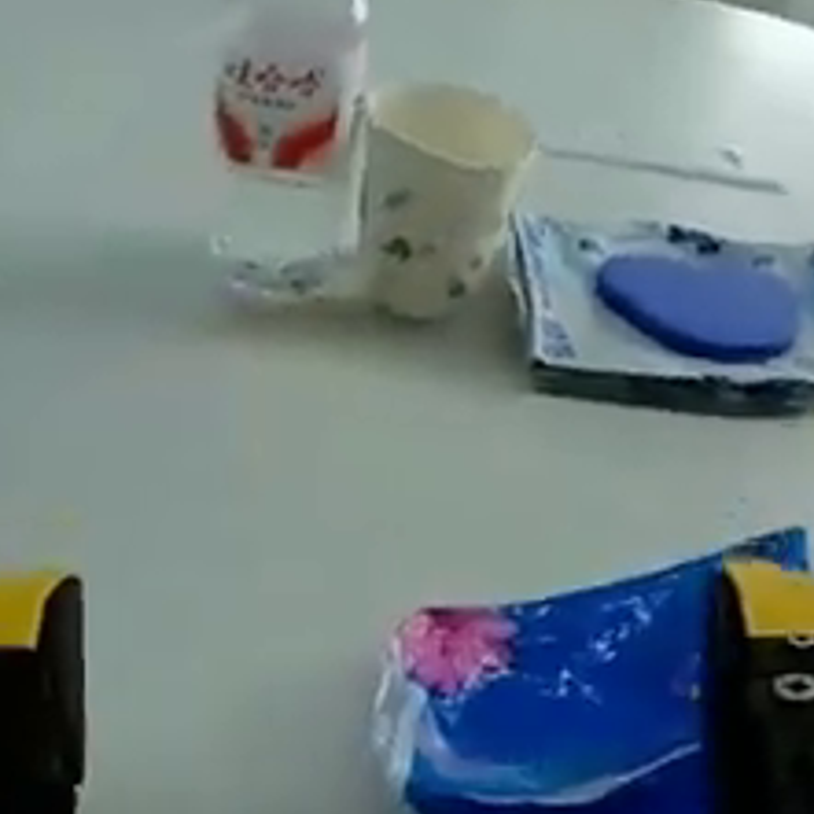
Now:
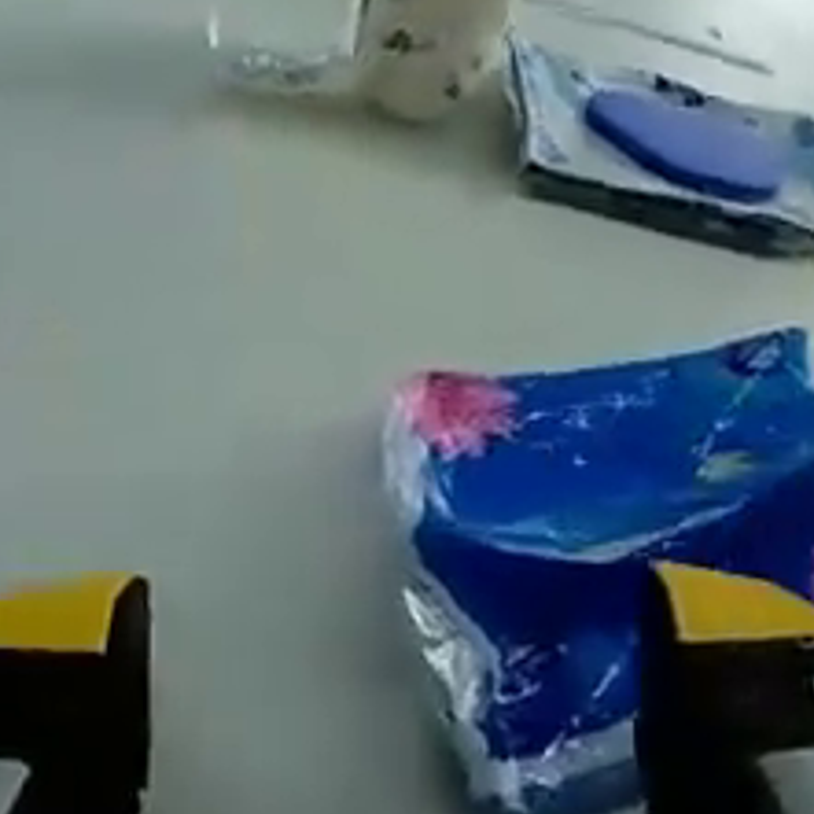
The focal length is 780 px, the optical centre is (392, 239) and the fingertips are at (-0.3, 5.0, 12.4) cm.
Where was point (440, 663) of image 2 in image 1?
out of view
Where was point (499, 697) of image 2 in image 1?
out of view
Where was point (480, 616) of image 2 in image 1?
out of view
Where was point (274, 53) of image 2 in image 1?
[275, 263]
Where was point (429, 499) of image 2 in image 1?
[422, 749]
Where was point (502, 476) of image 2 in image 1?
[498, 716]
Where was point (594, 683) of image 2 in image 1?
out of view
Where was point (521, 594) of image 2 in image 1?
out of view
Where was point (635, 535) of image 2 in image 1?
[614, 772]
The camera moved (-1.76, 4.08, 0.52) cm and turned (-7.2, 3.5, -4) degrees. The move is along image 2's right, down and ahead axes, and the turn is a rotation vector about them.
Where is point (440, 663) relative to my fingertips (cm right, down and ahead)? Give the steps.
Match in image 1: out of view, so can't triangulate
Estimated depth ~ 13.1 cm
Right of the camera ~ 0.9 cm
Down from the camera ~ 8.0 cm
Offset = (right, down, depth) - fingertips = (0.9, 8.0, 13.1) - (-0.3, 5.0, 12.4) = (1.2, 3.0, 0.7) cm
Between the fingers? no
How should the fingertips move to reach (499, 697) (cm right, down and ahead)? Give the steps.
Match in image 1: out of view, so can't triangulate
Estimated depth ~ 13.0 cm
Right of the camera ~ 2.0 cm
Down from the camera ~ 8.8 cm
Offset = (right, down, depth) - fingertips = (2.0, 8.8, 13.0) - (-0.3, 5.0, 12.4) = (2.3, 3.8, 0.6) cm
Between the fingers? no
